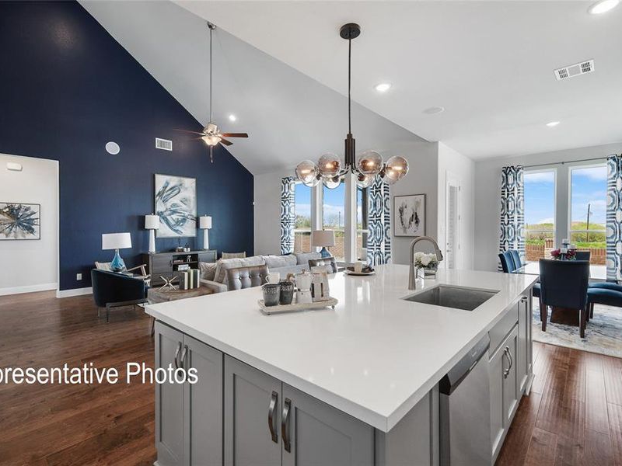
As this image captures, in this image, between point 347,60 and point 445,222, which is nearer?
point 347,60

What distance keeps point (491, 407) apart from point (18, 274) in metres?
7.90

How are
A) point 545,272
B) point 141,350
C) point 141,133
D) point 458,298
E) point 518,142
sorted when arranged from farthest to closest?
point 141,133 > point 518,142 > point 545,272 > point 141,350 > point 458,298

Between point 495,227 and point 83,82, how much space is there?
27.3ft

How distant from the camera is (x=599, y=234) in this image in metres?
5.79

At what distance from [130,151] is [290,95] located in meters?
3.49

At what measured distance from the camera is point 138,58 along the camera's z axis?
6407mm

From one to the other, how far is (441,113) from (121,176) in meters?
5.86

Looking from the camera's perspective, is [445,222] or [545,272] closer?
[545,272]

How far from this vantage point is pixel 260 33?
7.63 feet

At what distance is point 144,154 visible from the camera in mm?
6607

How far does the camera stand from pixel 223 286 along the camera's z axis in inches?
142

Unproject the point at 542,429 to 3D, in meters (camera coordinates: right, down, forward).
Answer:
(1.49, 1.27, 2.13)

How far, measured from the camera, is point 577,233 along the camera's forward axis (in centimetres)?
593

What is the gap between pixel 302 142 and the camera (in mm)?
6665

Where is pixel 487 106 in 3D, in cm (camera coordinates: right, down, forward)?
(200, -144, 375)

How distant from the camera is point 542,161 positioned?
6135mm

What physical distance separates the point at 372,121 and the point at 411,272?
394 centimetres

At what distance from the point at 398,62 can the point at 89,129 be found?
5810mm

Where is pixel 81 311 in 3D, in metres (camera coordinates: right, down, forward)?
(-3.44, 1.18, 4.68)

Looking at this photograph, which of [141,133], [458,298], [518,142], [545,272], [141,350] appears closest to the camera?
[458,298]

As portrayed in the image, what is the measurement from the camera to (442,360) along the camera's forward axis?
1029 mm
